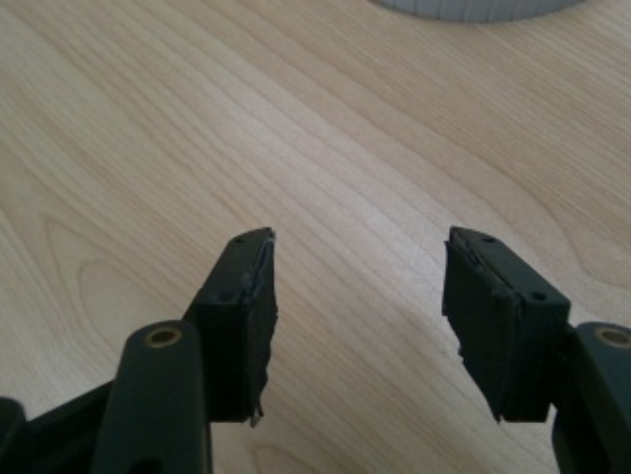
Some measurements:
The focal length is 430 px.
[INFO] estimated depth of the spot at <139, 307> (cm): 16.5
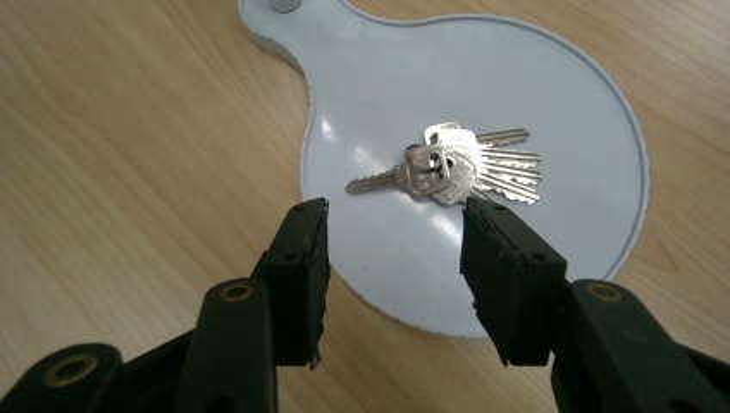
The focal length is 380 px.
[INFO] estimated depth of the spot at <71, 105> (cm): 23.8
